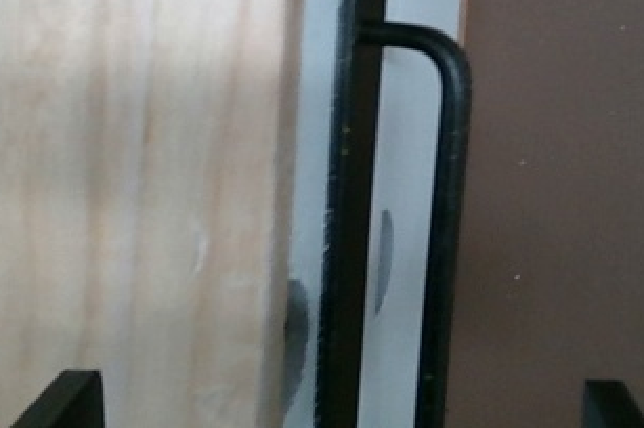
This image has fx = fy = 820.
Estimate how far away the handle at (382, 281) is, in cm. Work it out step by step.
Actual size ≈ 3.6 cm
Edges: (325, 278), (453, 286)
Apparent size = √((453 - 325)² + (286 - 278)²) = 128 px
Distance = focal length · actual size / apparent size = 820 · 3.6 / 128 = 23.1 cm
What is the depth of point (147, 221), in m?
0.201
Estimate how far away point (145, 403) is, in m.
0.208
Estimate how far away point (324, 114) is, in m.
0.216
